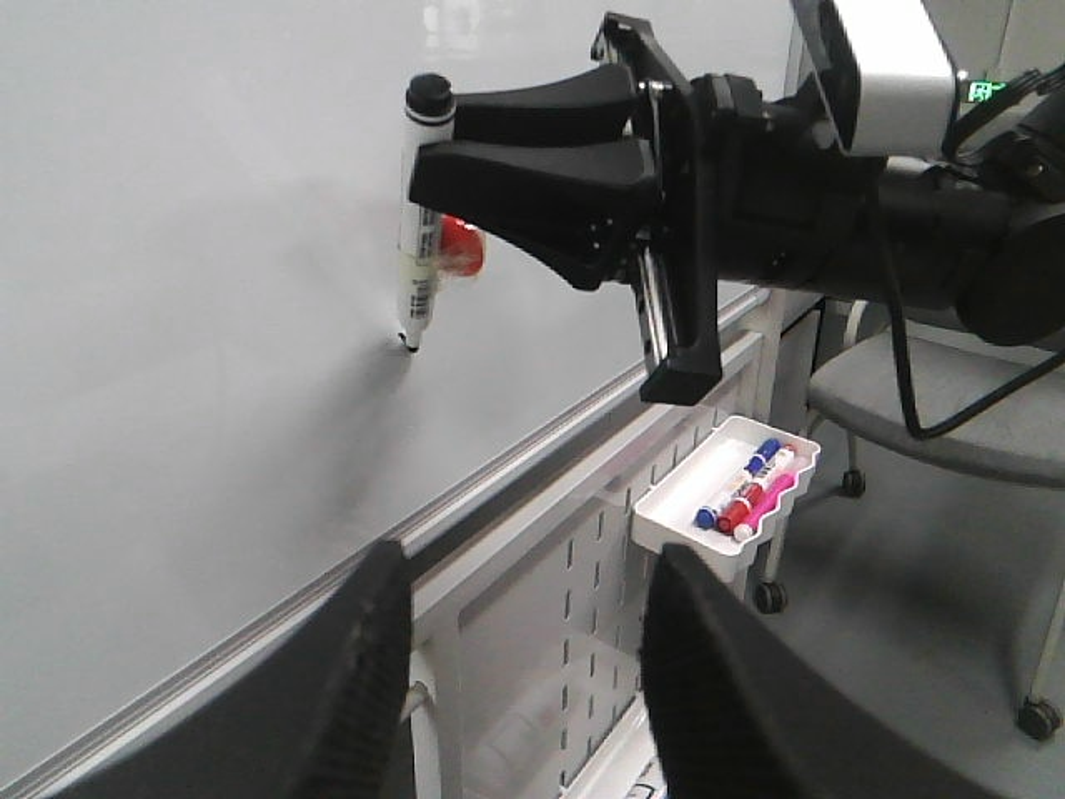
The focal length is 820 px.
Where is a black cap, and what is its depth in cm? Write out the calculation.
Position in the image: (430, 99)
Endpoints: (406, 95), (453, 95)
Size in the image = 453 − 406 = 47 px
Actual size ≈ 1.3 cm
Depth = focal length × actual size ÷ size in the image = 820 × 1.3 ÷ 47 = 22.7 cm
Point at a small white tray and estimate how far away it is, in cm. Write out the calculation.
Position in the image: (663, 516)
Endpoints: (684, 461), (774, 529)
Size in the image = √((774 − 684)² + (529 − 461)²) = 113 px
Actual size ≈ 9.3 cm
Depth = focal length × actual size ÷ size in the image = 820 × 9.3 ÷ 113 = 67.5 cm
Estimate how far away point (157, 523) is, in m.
0.27
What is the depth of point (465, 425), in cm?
40.3
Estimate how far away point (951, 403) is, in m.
1.40
